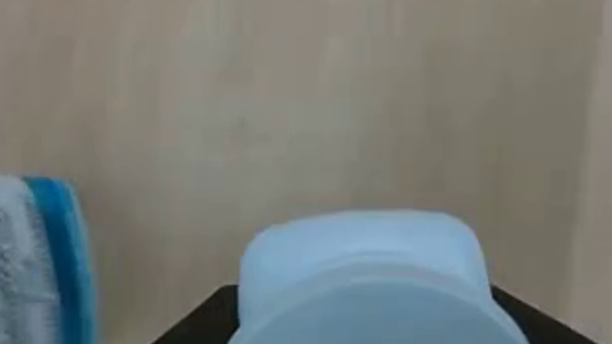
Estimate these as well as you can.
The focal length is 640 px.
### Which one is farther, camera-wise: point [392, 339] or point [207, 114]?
point [207, 114]

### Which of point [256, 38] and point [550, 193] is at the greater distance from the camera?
point [550, 193]

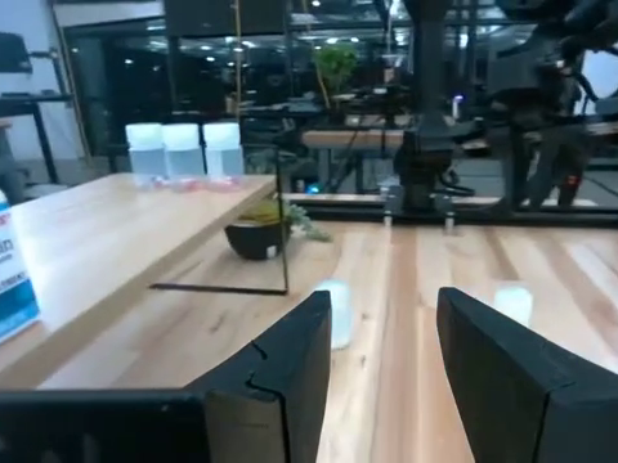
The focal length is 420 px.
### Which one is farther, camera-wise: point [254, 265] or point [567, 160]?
point [254, 265]

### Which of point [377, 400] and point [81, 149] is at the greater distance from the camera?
point [81, 149]

